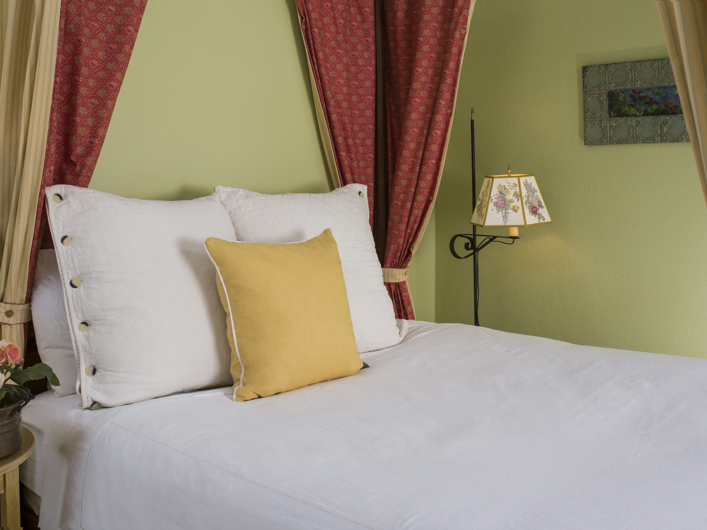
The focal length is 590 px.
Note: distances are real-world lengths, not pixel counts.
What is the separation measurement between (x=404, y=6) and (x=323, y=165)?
0.86 m

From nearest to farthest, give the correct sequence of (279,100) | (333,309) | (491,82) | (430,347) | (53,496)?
(53,496) < (333,309) < (430,347) < (279,100) < (491,82)

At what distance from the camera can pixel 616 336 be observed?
2960 mm

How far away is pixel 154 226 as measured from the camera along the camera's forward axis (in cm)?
170

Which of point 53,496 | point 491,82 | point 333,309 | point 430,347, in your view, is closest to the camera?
point 53,496

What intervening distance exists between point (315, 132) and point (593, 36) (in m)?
1.40

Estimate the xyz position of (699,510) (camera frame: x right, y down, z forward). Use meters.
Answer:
(0.56, 0.40, 0.98)

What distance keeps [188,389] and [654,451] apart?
1169 mm

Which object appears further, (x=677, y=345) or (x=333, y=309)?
(x=677, y=345)

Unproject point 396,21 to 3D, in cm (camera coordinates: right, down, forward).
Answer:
(21, -118, 289)

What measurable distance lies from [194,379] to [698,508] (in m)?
1.22

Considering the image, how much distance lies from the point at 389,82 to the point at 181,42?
1.12 metres

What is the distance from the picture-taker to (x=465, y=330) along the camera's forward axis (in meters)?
2.27

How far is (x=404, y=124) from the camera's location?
284cm

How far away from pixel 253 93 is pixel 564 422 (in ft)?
5.94

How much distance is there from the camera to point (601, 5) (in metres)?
2.82

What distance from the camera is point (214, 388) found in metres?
1.73

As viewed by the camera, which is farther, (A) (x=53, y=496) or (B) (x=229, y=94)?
(B) (x=229, y=94)

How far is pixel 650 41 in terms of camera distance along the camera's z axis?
2.72 metres

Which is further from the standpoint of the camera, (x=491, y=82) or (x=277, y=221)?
(x=491, y=82)

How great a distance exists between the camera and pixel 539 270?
315 centimetres

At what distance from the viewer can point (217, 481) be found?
1.19m

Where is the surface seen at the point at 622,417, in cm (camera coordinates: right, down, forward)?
(64, 36, 143)
